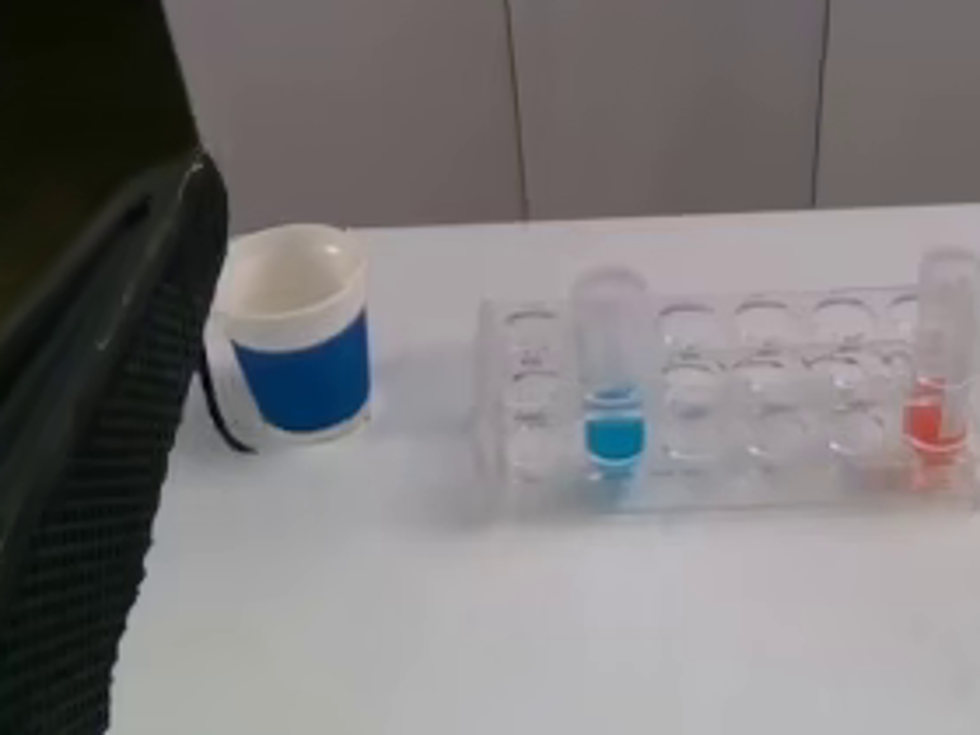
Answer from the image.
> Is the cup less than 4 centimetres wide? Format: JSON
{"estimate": false}
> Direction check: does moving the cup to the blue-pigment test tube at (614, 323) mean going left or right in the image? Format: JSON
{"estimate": "right"}
